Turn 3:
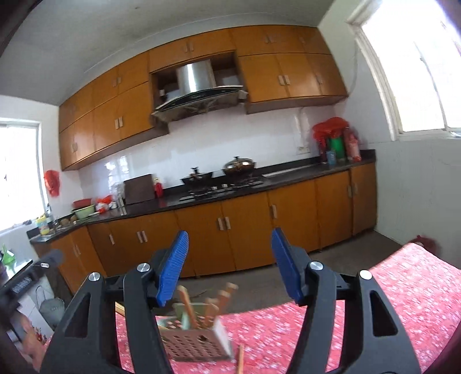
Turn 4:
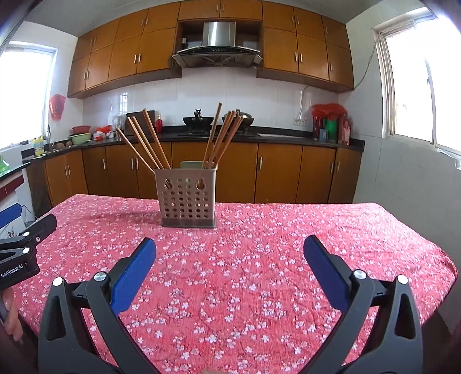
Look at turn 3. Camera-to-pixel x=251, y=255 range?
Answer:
148 cm
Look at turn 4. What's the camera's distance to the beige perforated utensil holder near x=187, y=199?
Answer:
39 cm
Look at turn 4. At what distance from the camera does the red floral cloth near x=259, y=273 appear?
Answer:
28 cm
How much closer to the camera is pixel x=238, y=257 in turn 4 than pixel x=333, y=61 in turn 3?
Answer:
107 cm
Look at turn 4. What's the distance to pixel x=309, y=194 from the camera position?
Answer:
169 cm
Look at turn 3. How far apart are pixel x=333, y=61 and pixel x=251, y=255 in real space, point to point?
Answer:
229 cm
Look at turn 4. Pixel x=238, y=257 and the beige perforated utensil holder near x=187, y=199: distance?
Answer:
17 cm
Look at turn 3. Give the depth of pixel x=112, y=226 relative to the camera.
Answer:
146 cm
